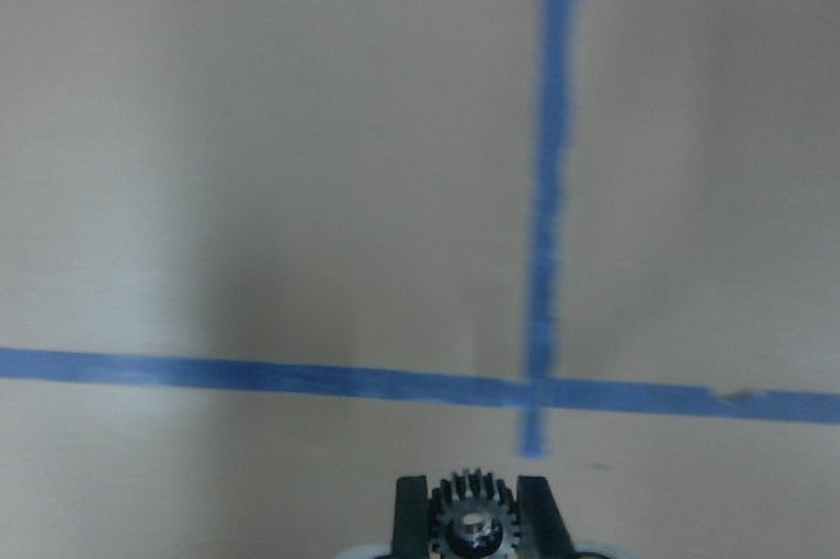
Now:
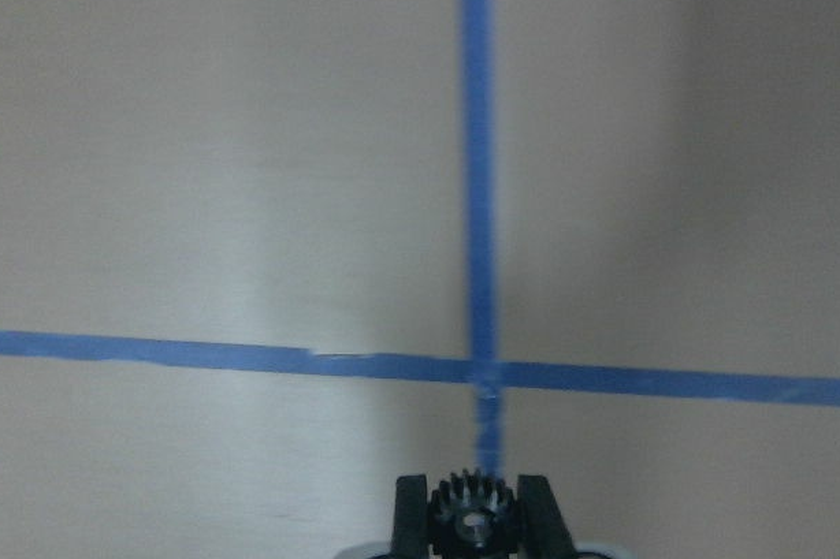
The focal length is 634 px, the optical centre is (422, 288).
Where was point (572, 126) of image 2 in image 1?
out of view
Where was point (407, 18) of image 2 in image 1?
out of view
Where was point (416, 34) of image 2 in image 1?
out of view
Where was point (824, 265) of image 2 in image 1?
out of view
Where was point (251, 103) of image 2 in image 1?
out of view
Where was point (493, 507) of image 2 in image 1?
on the gripper
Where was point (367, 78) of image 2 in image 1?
out of view
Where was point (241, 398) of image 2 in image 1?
out of view
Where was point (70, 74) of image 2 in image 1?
out of view
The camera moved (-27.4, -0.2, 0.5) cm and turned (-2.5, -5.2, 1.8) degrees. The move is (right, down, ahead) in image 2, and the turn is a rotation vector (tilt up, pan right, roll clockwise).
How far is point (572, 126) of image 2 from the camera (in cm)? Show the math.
Match in image 1: out of view, so can't triangulate
Depth by eye ≈ 20.7 cm
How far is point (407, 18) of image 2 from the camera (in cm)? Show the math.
Match in image 1: out of view, so can't triangulate
Depth by eye ≈ 20.5 cm
